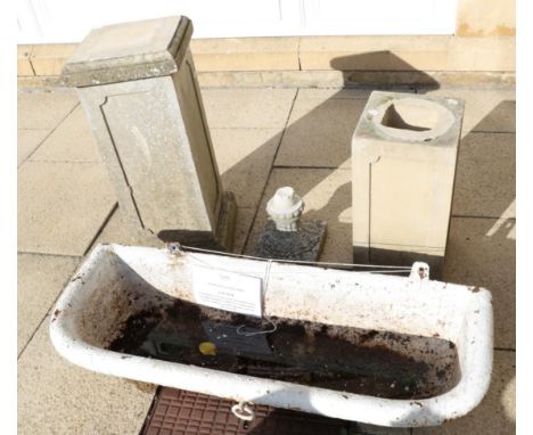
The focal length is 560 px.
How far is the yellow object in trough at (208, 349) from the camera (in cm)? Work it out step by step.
Edge pixels: (198, 348), (216, 348)
Physical span ≈ 8.9 cm
Span in pixels = 216 − 198 = 18 px
Distance from the camera = focal length × physical span ÷ span in pixels = 560 × 8.9 ÷ 18 = 276.9 cm
